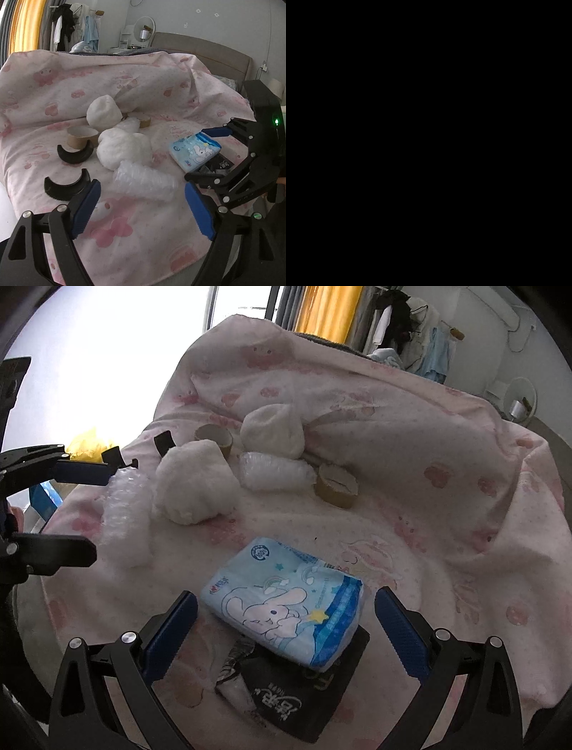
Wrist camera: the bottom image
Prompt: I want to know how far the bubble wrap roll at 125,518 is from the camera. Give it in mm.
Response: 98 mm.

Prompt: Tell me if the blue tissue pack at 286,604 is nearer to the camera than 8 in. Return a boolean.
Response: true

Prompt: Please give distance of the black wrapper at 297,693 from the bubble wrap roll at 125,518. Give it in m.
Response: It's about 0.12 m.

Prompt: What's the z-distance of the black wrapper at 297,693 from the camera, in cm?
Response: It's 8 cm away.

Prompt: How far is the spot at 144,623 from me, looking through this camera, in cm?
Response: The spot at 144,623 sits about 9 cm away.

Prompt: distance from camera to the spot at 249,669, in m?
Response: It's 0.08 m away.

